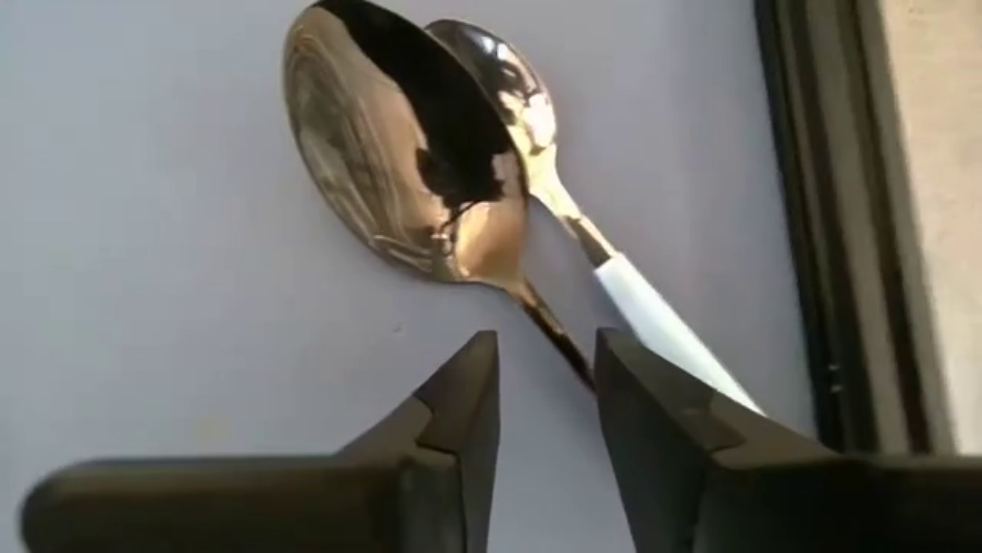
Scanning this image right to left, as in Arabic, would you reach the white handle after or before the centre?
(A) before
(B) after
(A)
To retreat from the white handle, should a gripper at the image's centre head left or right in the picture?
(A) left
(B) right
(A)
